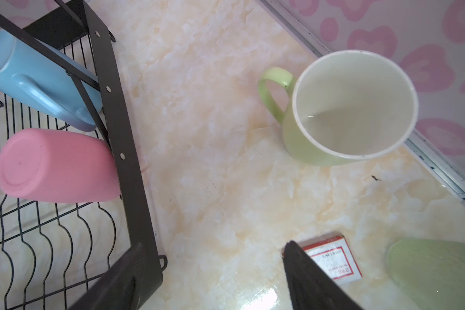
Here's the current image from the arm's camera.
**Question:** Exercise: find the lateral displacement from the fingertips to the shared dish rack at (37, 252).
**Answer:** left: 26.2 centimeters

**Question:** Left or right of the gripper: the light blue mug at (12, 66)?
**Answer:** left

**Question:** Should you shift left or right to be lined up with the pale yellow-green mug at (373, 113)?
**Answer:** right

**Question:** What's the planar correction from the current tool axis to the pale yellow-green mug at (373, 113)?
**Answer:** right: 14.0 centimeters; up: 4.6 centimeters

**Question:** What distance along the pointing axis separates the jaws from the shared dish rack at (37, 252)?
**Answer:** about 11.0 centimeters

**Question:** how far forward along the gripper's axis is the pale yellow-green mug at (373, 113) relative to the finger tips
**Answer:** about 9.1 centimeters

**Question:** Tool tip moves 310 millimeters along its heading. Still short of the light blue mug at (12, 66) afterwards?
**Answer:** nope

